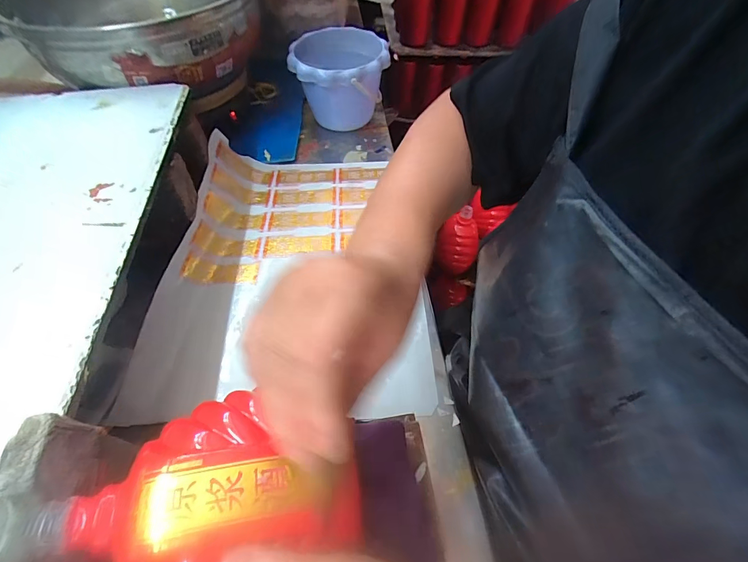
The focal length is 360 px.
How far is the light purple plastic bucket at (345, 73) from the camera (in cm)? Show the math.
Opposite edges: (338, 27), (338, 132)
Actual size ~ 17.5 cm
Size in the image = 132 - 27 = 105 px
Distance = focal length * actual size / size in the image = 360 * 17.5 / 105 = 60.0 cm
